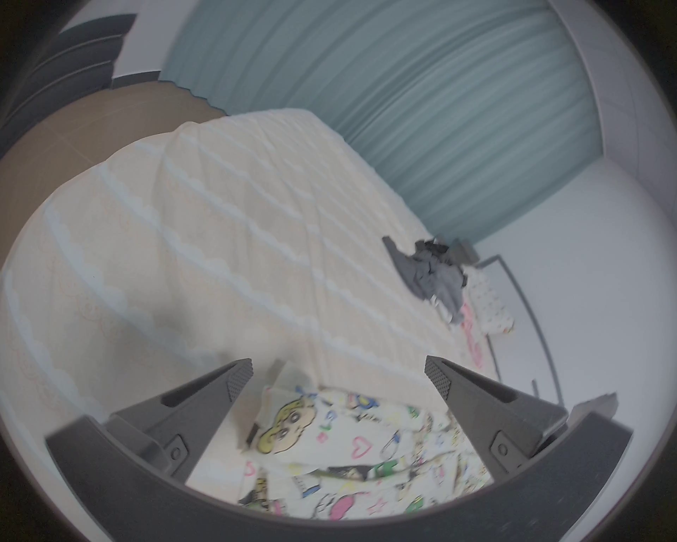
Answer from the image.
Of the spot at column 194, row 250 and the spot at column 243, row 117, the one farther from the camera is the spot at column 243, row 117.
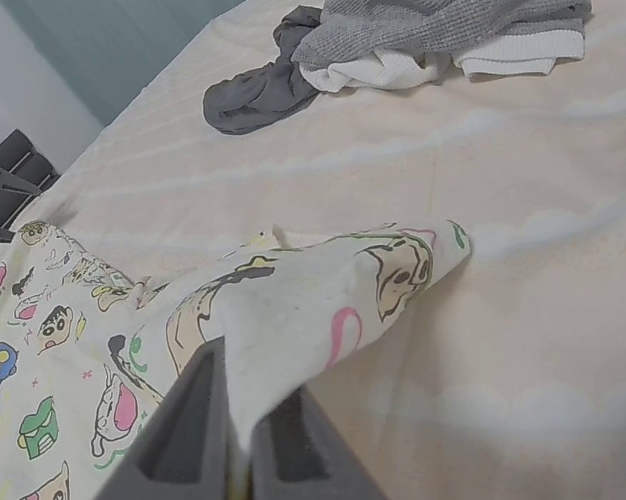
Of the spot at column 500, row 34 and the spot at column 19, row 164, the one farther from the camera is the spot at column 19, row 164.
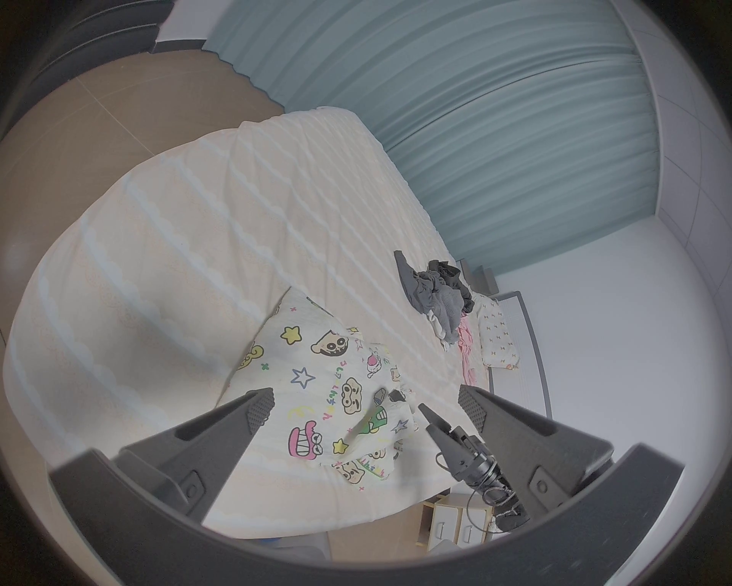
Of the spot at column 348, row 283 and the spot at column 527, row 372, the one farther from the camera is the spot at column 527, row 372.
